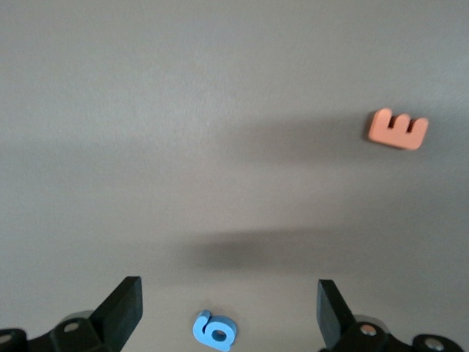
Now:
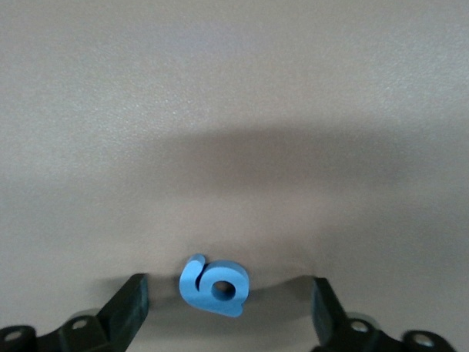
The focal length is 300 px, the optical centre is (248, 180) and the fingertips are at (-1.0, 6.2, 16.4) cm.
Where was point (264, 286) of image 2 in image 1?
[245, 338]
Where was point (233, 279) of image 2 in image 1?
[226, 330]
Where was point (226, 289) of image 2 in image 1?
[221, 334]
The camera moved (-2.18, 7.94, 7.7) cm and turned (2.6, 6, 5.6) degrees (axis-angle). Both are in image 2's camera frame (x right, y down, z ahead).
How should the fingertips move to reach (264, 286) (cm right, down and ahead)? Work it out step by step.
In image 1: (245, 338)
Lens distortion: small
Without the rotation = (245, 338) rotated by (-2.6, -6, -5.6) degrees = (230, 358)
Parallax in y = 358 - 286 = 72 px
Pixels from centre = 358 - 180 = 178 px
Depth = (focal length * move down - pixels from centre * move ahead) / parallax = (300 * 7.94 - 178 * 7.7) / 72 = (2382 - 1370.6) / 72 = 1011.4 / 72 = 14.0 cm
Right of the camera = (x - centre x) * depth / focal length = (264 - 248) * 14.0 / 300 = 0.7 cm
Down from the camera = (y - centre y) * depth / focal length = (286 - 180) * 14.0 / 300 = 4.9 cm
From the fingertips = (right, down, depth) - fingertips = (0.7, 4.9, 14.0) - (-1.0, 6.2, 16.4) = (1.7, -1.3, -2.4) cm
Between the fingers? maybe
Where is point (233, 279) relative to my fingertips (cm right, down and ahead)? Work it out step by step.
In image 1: (226, 330)
Lens distortion: small
Without the rotation = (226, 330) rotated by (-2.6, -6, -5.6) degrees = (209, 352)
Parallax in y = 352 - 279 = 73 px
Pixels from centre = 352 - 180 = 172 px
Depth = (focal length * move down - pixels from centre * move ahead) / parallax = (300 * 7.94 - 172 * 7.7) / 73 = (2382 - 1324.4) / 73 = 1057.6 / 73 = 14.5 cm
Right of the camera = (x - centre x) * depth / focal length = (233 - 248) * 14.5 / 300 = -0.7 cm
Down from the camera = (y - centre y) * depth / focal length = (279 - 180) * 14.5 / 300 = 4.8 cm
From the fingertips = (right, down, depth) - fingertips = (-0.7, 4.8, 14.5) - (-1.0, 6.2, 16.4) = (0.3, -1.4, -1.9) cm
Between the fingers? maybe
